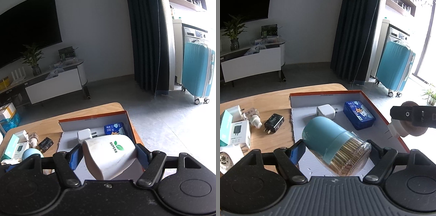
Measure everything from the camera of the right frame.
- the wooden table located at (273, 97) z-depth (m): 0.37
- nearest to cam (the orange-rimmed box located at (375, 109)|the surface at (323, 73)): orange-rimmed box located at (375, 109)
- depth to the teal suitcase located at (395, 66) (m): 1.08
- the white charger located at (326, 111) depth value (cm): 30
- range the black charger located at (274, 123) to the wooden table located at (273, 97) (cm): 14
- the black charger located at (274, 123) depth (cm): 26
